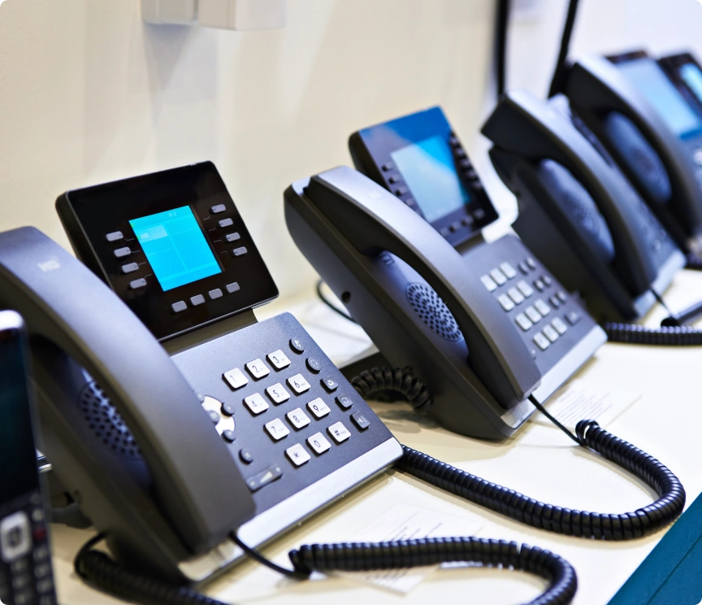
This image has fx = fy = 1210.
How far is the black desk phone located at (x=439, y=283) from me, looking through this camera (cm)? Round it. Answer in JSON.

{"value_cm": 73}

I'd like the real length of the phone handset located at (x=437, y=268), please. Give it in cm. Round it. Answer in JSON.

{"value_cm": 18}

